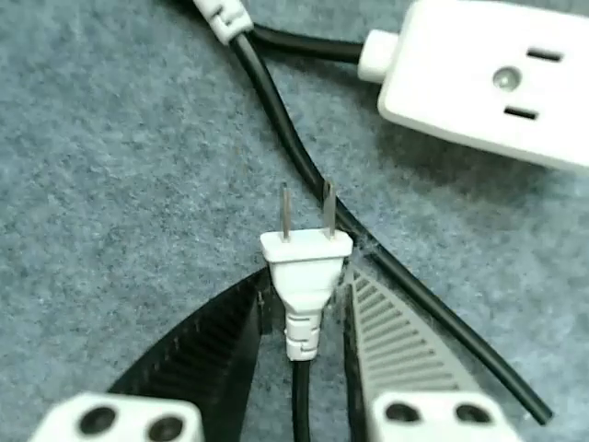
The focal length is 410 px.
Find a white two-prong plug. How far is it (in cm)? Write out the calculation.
Location: (306, 258)
Edge pixels: (272, 279), (343, 261)
Apparent size = √((343 − 272)² + (279 − 261)²) = 73 px
Actual size ≈ 2.0 cm
Distance = focal length × actual size / apparent size = 410 × 2.0 / 73 = 11.2 cm
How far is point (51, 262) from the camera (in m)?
0.141
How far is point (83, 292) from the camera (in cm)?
14.1
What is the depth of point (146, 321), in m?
0.139
